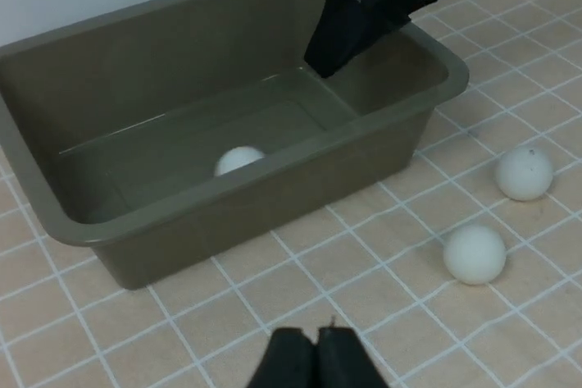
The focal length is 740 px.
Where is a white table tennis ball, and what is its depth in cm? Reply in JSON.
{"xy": [475, 249], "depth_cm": 48.4}
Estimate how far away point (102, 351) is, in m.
0.47
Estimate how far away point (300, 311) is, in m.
0.49
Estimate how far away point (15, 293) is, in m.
0.51
